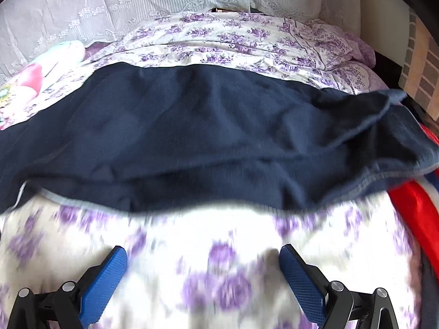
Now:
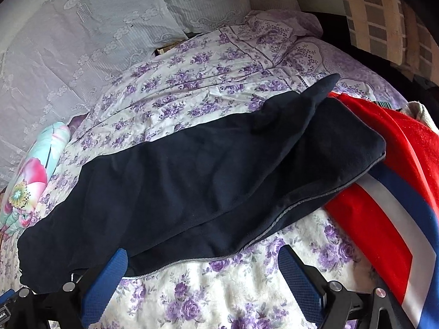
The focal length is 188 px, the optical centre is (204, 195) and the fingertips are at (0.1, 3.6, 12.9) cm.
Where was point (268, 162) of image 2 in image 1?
[346, 128]
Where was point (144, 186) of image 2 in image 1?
[176, 105]
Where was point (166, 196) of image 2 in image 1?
[216, 117]
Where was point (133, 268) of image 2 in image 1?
[131, 198]
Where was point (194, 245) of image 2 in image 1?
[260, 183]
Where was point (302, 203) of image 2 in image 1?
[387, 176]
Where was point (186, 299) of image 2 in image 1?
[232, 273]
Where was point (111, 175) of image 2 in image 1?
[132, 84]
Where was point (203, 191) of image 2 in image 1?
[269, 128]
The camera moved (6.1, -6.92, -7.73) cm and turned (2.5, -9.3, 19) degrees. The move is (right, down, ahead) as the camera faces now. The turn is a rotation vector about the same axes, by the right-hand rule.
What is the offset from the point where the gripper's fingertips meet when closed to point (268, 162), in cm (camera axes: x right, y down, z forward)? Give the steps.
In image 1: (346, 128)
Lens distortion: too large to triangulate
Depth ≈ 19.3 cm
Right of the camera ≈ 7.0 cm
Down from the camera ≈ -3.6 cm
From the fingertips = (right, down, depth) − fingertips = (7.0, -3.6, 19.3) − (0.1, 3.6, 12.9) = (6.9, -7.2, 6.4) cm
Between the fingers? no
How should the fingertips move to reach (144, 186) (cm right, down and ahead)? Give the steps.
In image 1: (176, 105)
Lens distortion: too large to triangulate
Depth ≈ 26.8 cm
Right of the camera ≈ -8.9 cm
Down from the camera ≈ -1.4 cm
From the fingertips = (right, down, depth) − fingertips = (-8.9, -1.4, 26.8) − (0.1, 3.6, 12.9) = (-9.0, -5.0, 13.9) cm
Between the fingers? no
